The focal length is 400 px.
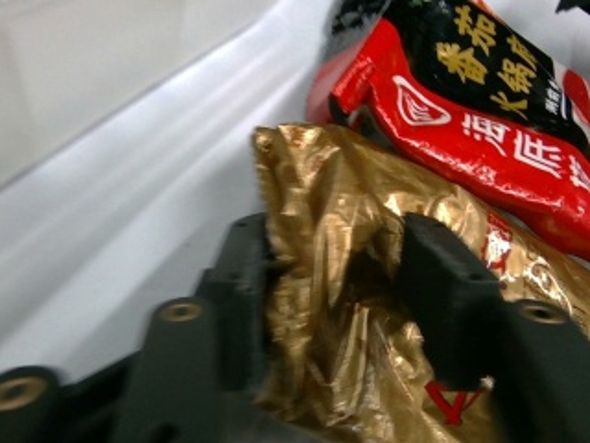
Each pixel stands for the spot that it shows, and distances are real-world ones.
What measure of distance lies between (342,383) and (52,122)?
0.09 meters

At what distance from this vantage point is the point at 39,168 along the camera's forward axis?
0.11 m

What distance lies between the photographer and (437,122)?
0.14m

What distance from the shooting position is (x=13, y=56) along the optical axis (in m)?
0.07

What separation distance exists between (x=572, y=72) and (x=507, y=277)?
0.597 ft

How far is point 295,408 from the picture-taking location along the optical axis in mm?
76

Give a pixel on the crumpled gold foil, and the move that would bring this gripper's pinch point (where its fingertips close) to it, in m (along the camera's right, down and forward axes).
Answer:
[325,194], offset (-0.005, -0.012, -0.024)

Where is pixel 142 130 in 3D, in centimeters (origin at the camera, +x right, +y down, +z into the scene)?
(-4.8, -2.9, 12.6)

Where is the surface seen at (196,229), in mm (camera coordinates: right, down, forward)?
(-29, 2, 116)

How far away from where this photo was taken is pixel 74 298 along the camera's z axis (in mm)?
95

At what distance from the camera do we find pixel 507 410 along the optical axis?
0.212 feet

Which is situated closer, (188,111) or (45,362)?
(45,362)

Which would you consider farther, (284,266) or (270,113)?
(270,113)

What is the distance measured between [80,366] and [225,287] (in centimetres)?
4.6

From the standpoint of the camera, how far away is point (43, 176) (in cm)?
10.7

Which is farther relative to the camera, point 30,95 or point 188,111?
point 188,111

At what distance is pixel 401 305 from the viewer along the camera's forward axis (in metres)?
0.09

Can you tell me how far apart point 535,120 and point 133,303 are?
0.17 meters
